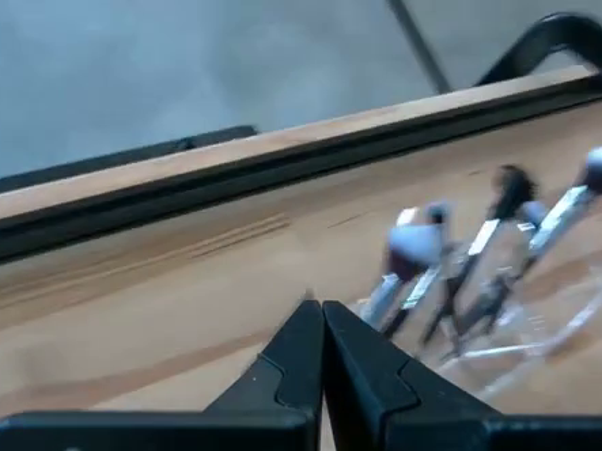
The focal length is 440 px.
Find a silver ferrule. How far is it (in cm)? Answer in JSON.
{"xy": [570, 209], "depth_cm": 24.1}
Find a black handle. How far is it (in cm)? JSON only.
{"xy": [572, 33], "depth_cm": 38.5}
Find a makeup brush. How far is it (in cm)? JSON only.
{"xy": [412, 257], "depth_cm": 17.9}
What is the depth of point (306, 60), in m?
1.386
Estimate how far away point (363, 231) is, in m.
0.305
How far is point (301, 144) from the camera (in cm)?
29.4
